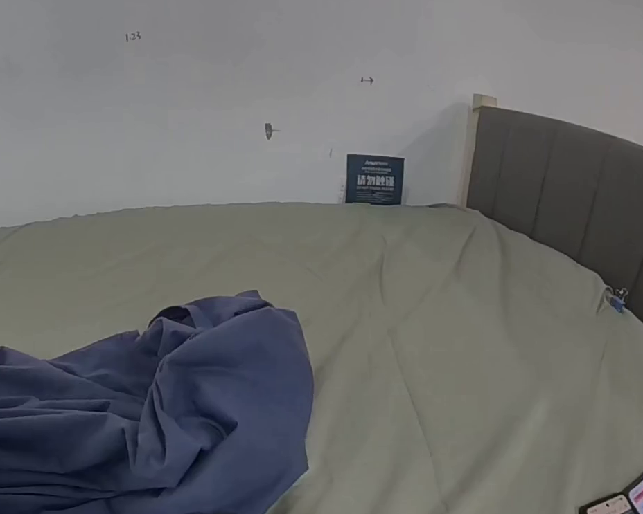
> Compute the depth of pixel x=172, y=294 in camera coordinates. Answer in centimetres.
about 51.1 centimetres
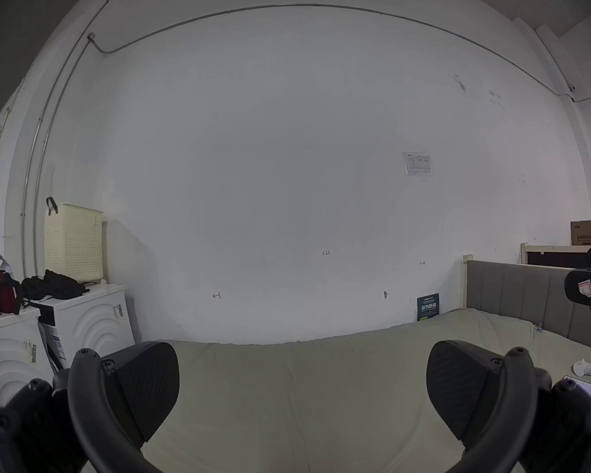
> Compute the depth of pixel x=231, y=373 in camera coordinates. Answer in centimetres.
about 78.5 centimetres
